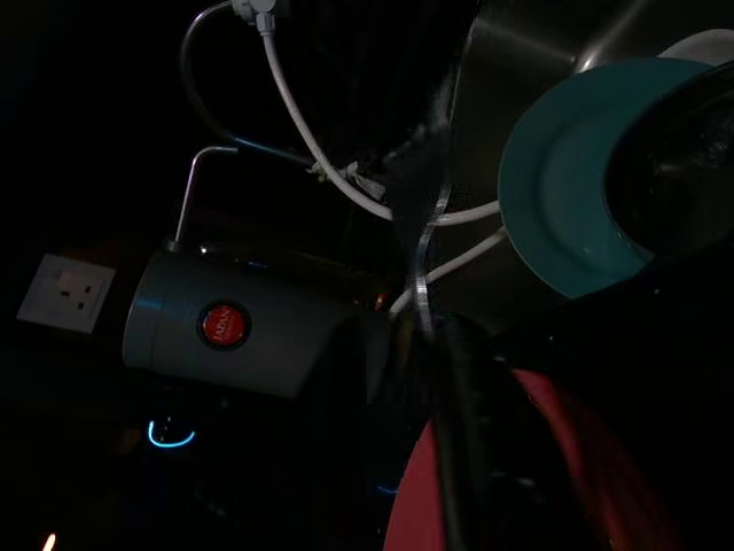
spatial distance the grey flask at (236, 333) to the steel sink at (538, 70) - 448 millimeters.
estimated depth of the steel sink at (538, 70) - 540 millimeters.
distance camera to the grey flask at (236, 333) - 435 millimeters.
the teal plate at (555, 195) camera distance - 363 millimeters.
